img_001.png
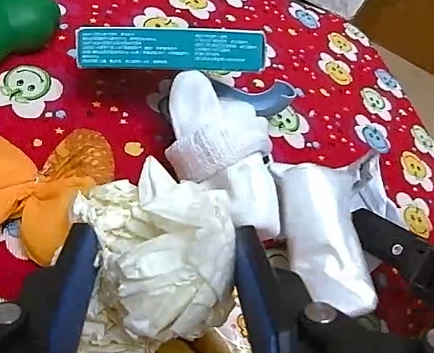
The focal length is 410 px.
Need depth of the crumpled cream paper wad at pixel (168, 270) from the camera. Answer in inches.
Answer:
The depth is 4.3 inches.
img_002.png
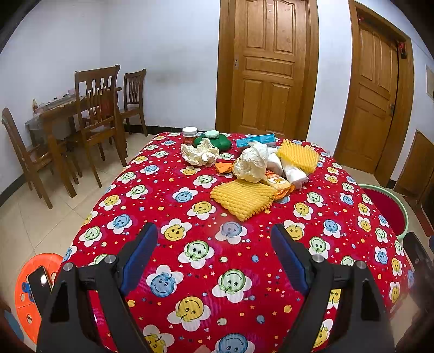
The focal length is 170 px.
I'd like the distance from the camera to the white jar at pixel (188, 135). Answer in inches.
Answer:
I'd estimate 16.7 inches.
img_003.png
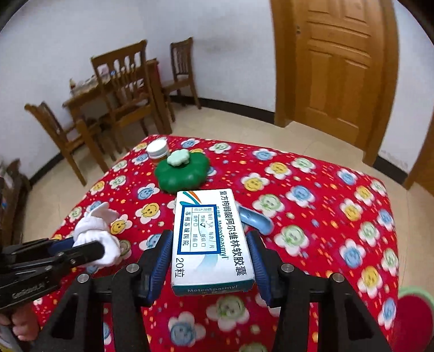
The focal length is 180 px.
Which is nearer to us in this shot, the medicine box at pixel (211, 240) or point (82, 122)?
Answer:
The medicine box at pixel (211, 240), I think.
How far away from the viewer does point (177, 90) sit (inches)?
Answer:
84.0 inches.
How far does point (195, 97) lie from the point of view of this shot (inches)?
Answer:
It's 76.9 inches away.
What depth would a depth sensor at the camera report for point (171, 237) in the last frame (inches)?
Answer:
Point (171, 237) in the last frame sits about 4.2 inches away.
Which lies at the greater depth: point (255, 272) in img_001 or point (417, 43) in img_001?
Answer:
Point (417, 43) in img_001 sits farther back.
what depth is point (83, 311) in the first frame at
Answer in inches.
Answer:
Around 3.7 inches.
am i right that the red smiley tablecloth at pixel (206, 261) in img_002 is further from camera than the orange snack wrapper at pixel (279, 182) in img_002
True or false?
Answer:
false
